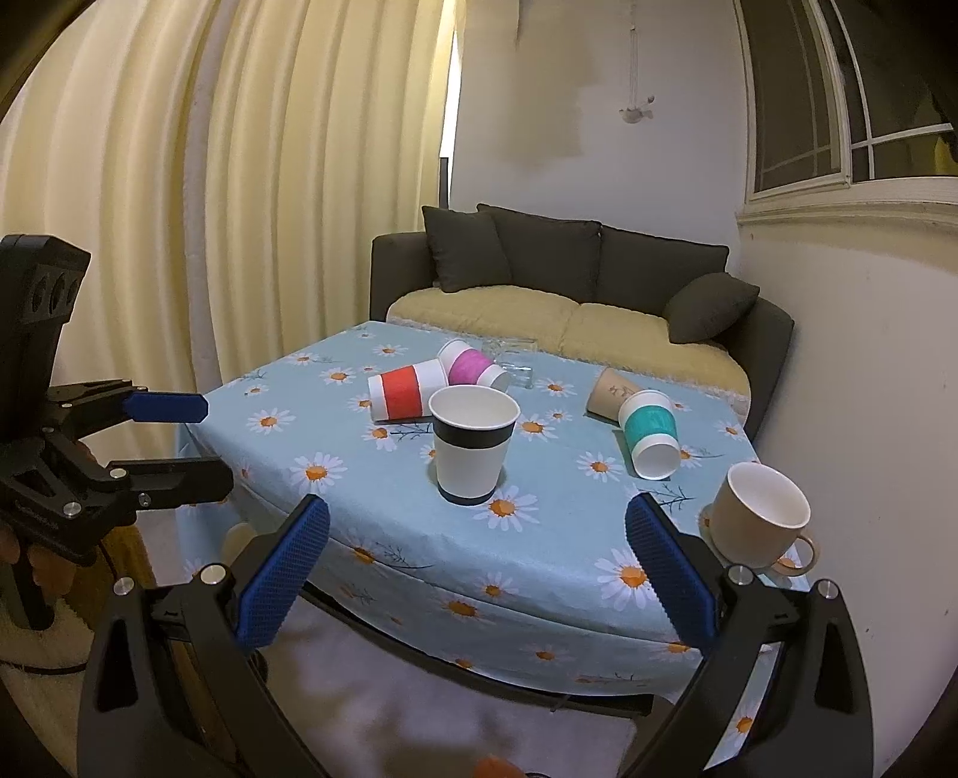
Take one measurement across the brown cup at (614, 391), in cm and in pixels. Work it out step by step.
Actual size ≈ 6.5 cm
Endpoints: (597, 417), (624, 377)
Size in the image = √((624 − 597)² + (417 − 377)²) = 48 px
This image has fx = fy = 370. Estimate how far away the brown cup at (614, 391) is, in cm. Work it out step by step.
Distance = focal length × actual size ÷ size in the image = 370 × 6.5 ÷ 48 = 50.1 cm
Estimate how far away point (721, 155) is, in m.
1.06
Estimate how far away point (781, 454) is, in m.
0.71
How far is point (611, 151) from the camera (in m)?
1.27
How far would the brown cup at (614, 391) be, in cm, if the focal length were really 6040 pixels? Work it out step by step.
Distance = focal length × actual size ÷ size in the image = 6040 × 6.5 ÷ 48 = 817.9 cm
